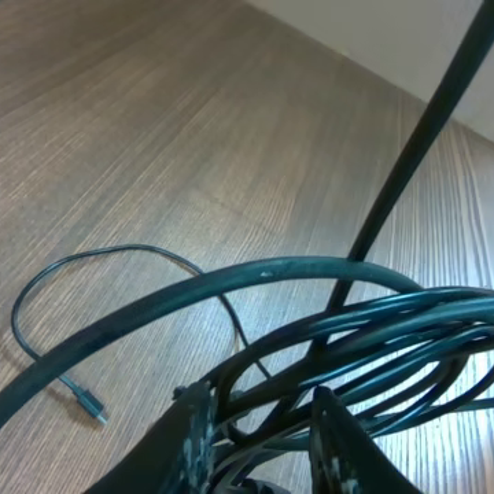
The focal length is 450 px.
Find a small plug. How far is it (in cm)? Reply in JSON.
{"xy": [87, 398], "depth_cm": 27.7}
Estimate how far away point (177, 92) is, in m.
0.517
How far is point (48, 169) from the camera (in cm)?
37.5
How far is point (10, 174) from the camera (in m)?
0.357
